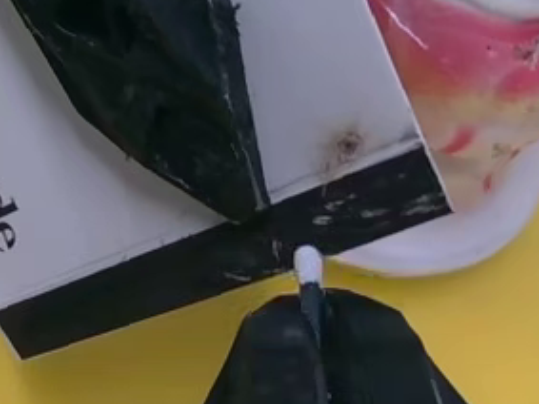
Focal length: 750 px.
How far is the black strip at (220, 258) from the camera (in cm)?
11.4
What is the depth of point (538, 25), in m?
0.17
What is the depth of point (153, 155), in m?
0.11
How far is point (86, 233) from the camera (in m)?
0.13
